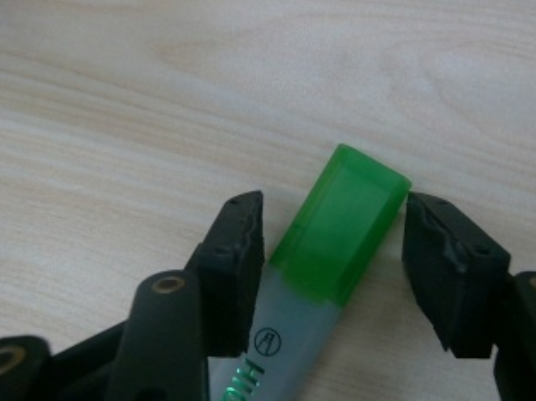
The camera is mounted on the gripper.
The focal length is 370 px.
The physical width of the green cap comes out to 2.5 cm.
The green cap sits 10.6 cm from the camera.
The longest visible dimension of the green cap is 4.3 cm.
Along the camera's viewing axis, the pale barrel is 9.8 cm out.
